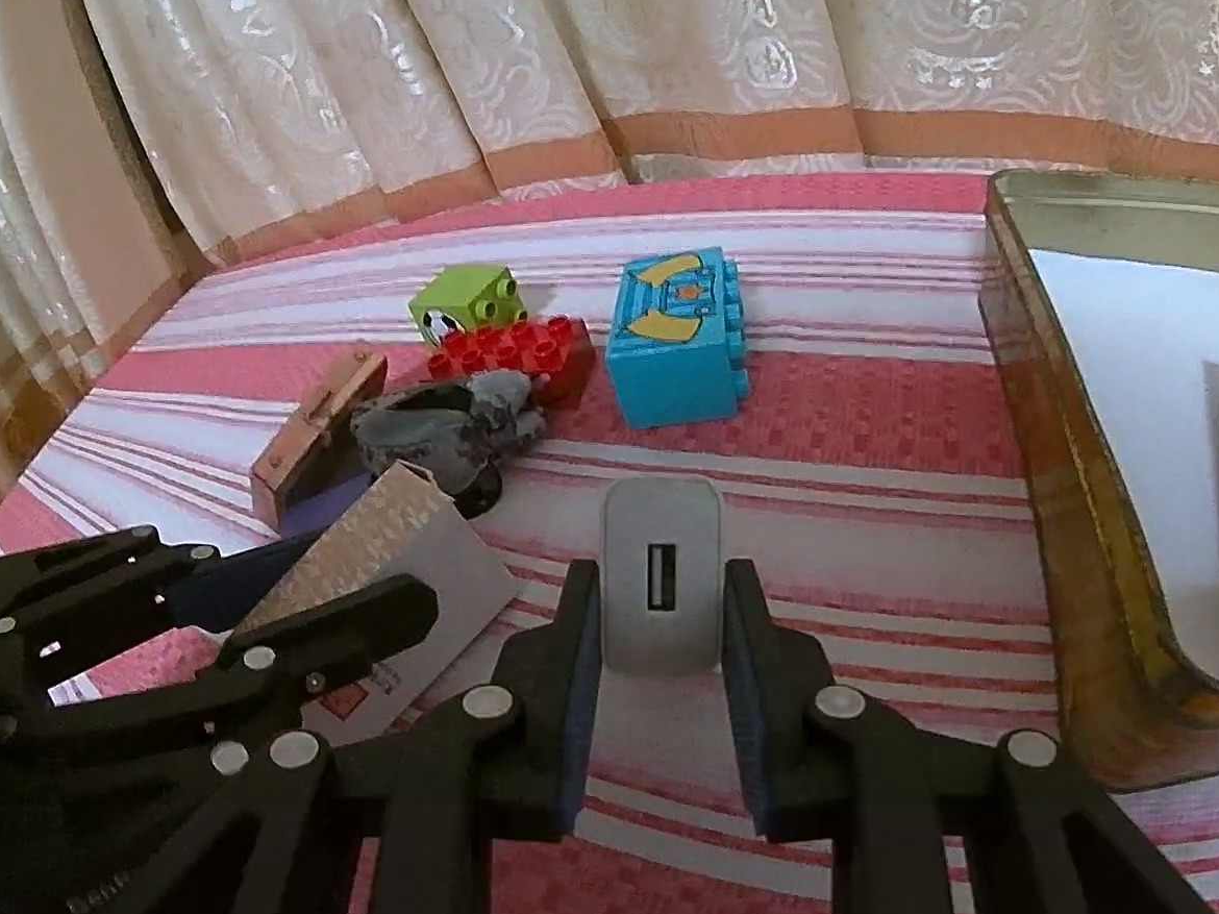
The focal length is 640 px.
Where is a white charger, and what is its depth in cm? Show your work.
Pixel: (662, 577)
Endpoints: (662, 474), (662, 674)
Size in pixels = 674 - 474 = 200 px
True size ~ 3.7 cm
Depth = focal length * true size / size in pixels = 640 * 3.7 / 200 = 11.8 cm
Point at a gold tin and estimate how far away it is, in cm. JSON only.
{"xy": [1066, 489], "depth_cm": 12.5}
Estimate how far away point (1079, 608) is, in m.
0.111
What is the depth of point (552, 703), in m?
0.080
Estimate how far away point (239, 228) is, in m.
0.501
